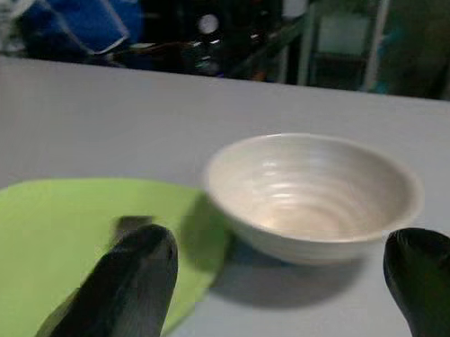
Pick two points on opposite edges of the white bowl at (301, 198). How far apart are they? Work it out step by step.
True size ≈ 13.8 cm
Endpoints: (204, 186), (417, 213)
Size in pixels = √((417 − 204)² + (213 − 186)²) = 215 px
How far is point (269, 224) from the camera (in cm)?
29.2
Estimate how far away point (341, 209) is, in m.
0.292
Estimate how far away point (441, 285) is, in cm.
7.5
